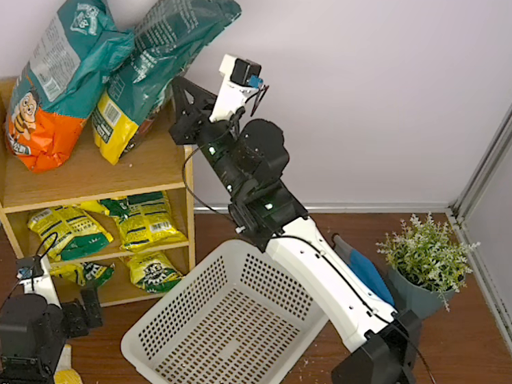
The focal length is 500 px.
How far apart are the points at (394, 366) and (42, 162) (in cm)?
60.9
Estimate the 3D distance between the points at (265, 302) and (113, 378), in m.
0.350
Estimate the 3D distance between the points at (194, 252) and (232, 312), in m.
0.161
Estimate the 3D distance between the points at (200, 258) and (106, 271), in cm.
20.9
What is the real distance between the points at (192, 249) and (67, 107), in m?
0.351
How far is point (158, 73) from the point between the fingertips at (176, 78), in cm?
3.1
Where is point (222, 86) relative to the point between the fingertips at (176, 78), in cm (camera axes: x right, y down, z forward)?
6.7, 3.5, -6.7
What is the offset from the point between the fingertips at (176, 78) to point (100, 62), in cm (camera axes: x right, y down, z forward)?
-11.0, -1.4, -2.5
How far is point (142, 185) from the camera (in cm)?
81.9
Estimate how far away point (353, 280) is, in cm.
63.0
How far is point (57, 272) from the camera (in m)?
1.040
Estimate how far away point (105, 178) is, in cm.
83.9
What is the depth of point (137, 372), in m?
0.848
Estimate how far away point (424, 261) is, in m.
0.914
